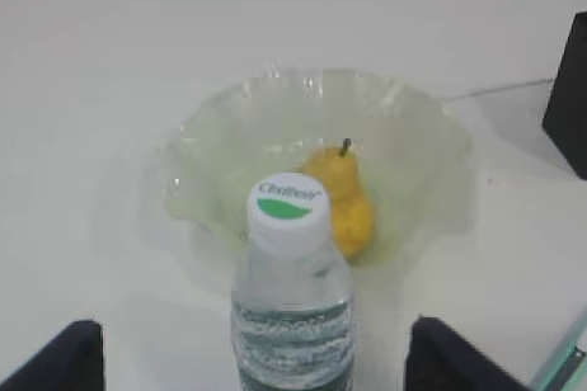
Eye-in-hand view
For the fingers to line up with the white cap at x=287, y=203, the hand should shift 0.6 in to the right.
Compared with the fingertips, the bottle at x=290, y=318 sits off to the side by 0.7 in to the right.
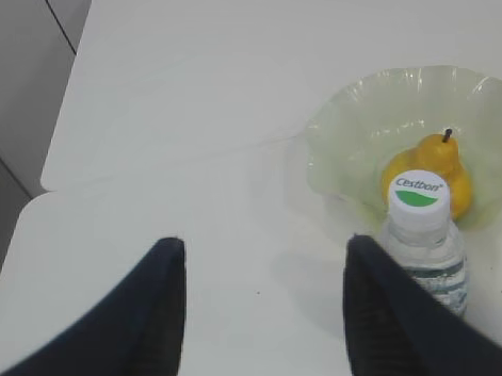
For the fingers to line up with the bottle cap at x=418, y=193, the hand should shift 3.4 in to the right.
